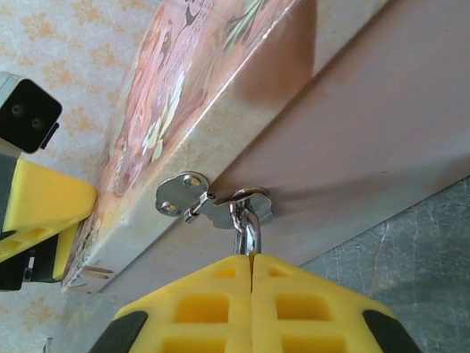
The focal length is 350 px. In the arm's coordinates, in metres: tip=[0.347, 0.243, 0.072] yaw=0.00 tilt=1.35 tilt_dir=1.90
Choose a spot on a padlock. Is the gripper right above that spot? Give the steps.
Padlock: pixel (248, 232)
Where the gripper would land: (390, 305)
Offset right in the image: about -0.001 m
Offset up in the image: about 0.012 m
Image right, in the arm's axes = (cos(yaw), sin(yaw)) = (cos(0.00), sin(0.00)) = (1.000, 0.000)
Image up, in the arm's axes = (-sin(yaw), cos(yaw)) = (0.000, 1.000)
Move = offset right * image right + offset up * image up = -0.001 * (1.000, 0.000) + 0.012 * (0.000, 1.000) = (-0.001, 0.012) m
New position = tip + move = (0.347, 0.243) + (-0.001, 0.012) = (0.346, 0.255) m
Length of the move = sqrt((-0.001)^2 + 0.012^2) = 0.012 m
Lined up (within 0.02 m)? 0.012 < 0.02, so yes
